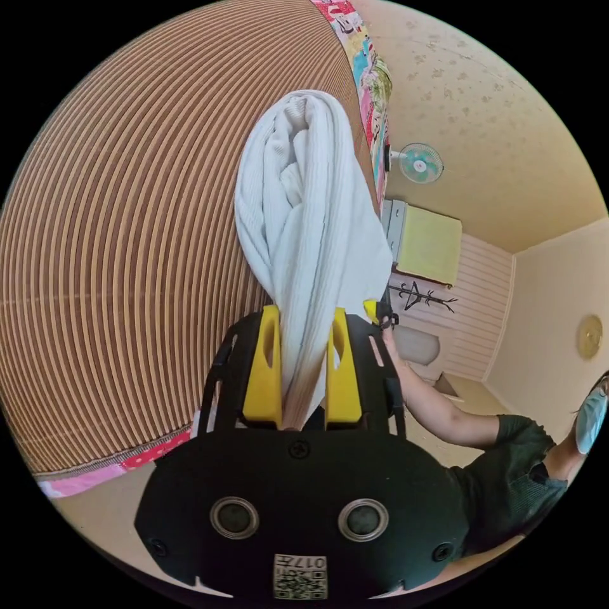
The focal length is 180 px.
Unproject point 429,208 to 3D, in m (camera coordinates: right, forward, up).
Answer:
(1.569, 1.757, 1.301)

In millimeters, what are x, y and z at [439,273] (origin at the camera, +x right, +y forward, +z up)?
(1683, 1882, 456)

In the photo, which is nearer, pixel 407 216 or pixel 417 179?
pixel 417 179

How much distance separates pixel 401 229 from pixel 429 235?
41.1 cm

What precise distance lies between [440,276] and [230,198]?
2502 mm

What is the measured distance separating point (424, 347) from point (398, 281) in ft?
3.498

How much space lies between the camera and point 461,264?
6.280ft

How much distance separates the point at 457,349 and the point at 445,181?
7.421 ft

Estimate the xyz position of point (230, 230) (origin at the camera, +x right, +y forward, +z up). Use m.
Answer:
(-0.078, 0.161, 0.080)

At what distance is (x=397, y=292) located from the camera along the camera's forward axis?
234.9 centimetres

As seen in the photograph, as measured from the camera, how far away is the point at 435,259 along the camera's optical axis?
1.874m

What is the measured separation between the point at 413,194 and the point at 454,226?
0.738 meters

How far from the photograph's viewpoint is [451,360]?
211.7 centimetres

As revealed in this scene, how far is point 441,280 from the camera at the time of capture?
1.886 m

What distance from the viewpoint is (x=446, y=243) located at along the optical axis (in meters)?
1.789

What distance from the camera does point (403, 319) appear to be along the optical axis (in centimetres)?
235.7

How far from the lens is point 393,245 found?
6.325 ft

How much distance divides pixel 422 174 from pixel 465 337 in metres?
2.323

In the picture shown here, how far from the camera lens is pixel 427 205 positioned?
1.705 metres
